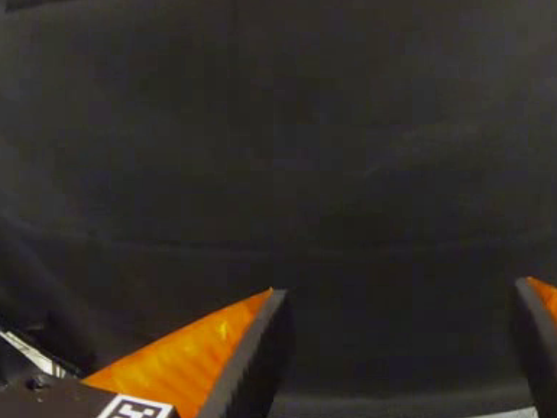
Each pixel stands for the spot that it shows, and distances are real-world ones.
How far apart, point to point, are the spot at pixel (502,20) and the spot at pixel (164,58)?
13.6 inches
Depth reading at the spot at pixel (553,233)?
21.3 inches
How far is the spot at pixel (433,317) from where the picture was taken?
26.7 inches
What's the depth to the spot at pixel (287,15)?
15.7 inches
Distance, the spot at pixel (553,233) to the spot at pixel (543,123)?
7.8 inches
